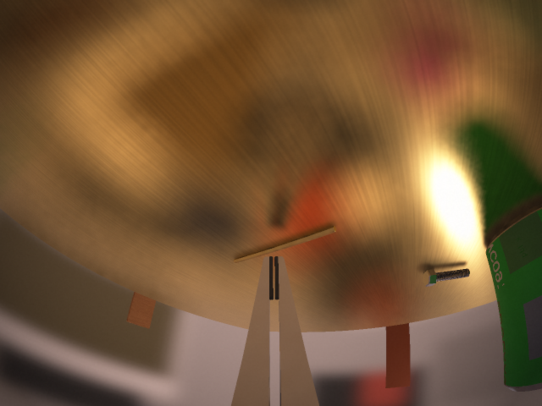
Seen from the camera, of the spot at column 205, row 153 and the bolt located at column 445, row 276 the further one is the bolt located at column 445, row 276.
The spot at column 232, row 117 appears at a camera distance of 6.6cm.
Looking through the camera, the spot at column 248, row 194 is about 9.6cm away.
